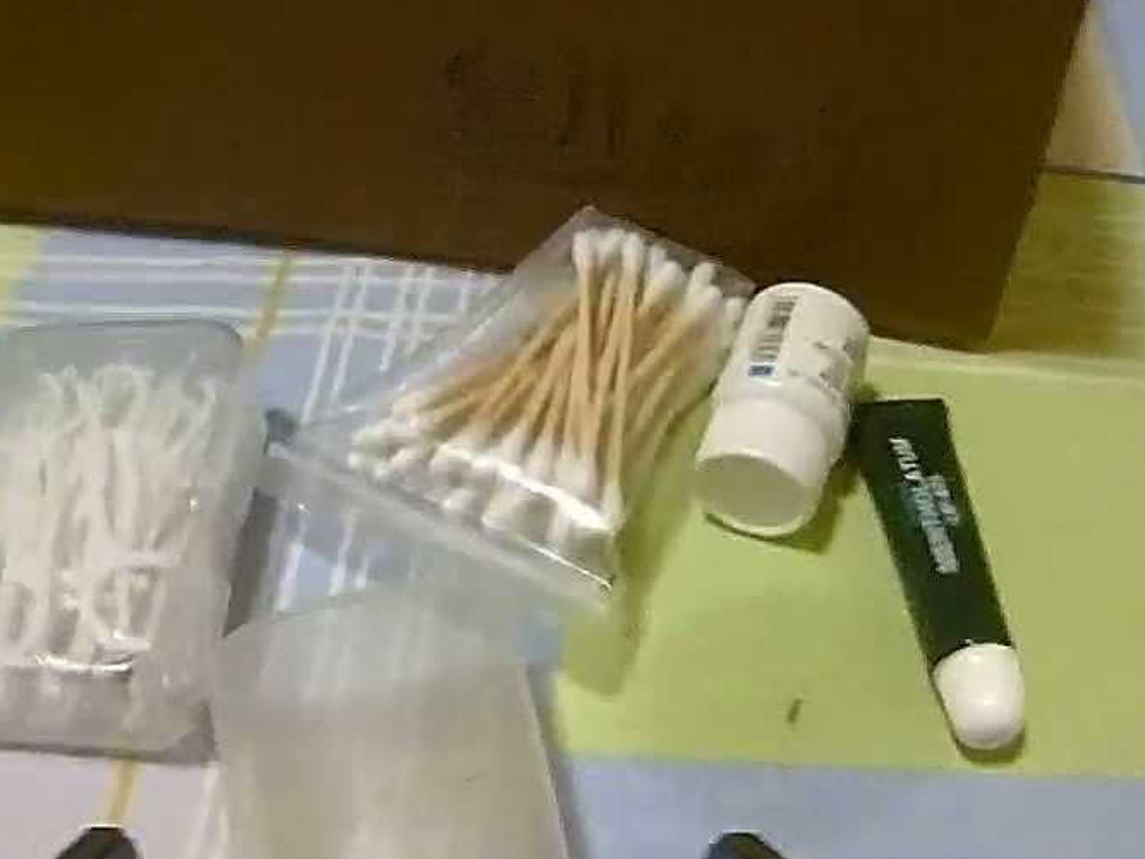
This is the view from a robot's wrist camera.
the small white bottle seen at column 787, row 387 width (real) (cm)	3
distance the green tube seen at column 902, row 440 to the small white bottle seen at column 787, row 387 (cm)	3
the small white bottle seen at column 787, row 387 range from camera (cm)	23
